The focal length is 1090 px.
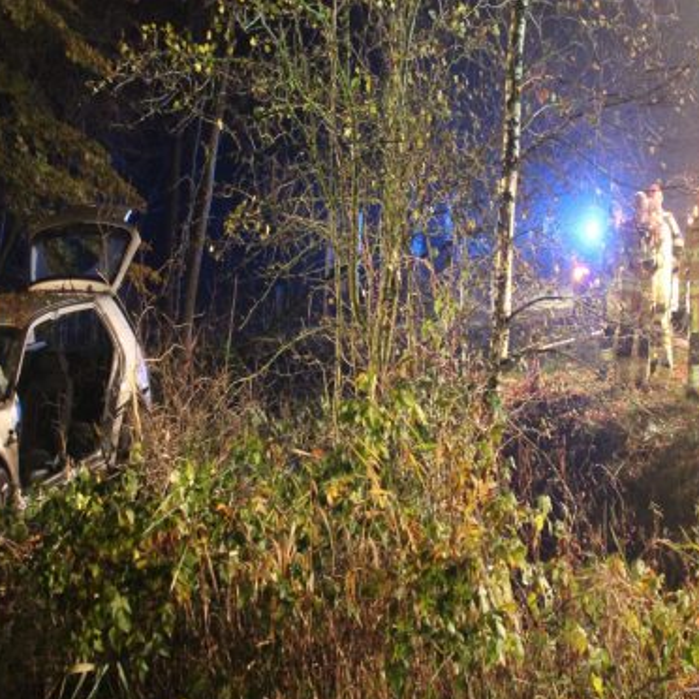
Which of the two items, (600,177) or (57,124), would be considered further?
(57,124)

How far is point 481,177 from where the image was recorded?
714 cm

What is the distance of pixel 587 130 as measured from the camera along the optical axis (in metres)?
7.51

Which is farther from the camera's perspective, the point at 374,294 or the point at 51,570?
the point at 374,294

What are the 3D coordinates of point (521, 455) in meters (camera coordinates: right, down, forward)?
(1.07, 0.66, 6.74)

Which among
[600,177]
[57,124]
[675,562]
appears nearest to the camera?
[675,562]

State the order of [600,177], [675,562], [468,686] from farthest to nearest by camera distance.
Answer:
[600,177] → [675,562] → [468,686]

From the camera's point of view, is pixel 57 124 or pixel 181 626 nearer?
pixel 181 626

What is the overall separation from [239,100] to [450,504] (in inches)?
649

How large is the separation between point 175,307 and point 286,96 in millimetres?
10110

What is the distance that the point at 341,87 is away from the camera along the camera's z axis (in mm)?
7107

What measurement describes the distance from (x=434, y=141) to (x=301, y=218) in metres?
0.98

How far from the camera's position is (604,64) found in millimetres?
7248

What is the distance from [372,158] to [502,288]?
4.74 feet

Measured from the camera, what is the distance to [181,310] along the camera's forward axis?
18479 millimetres

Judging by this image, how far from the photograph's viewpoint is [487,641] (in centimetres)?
327

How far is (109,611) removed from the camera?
3452 millimetres

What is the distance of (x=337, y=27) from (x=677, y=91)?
231 cm

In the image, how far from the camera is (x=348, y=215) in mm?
6987

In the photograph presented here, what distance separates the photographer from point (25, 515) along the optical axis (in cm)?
511

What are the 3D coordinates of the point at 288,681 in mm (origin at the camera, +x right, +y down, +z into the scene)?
(-187, 1041, 3465)

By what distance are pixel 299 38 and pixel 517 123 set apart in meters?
1.58

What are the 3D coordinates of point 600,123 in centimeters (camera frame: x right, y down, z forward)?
(158, -142, 674)
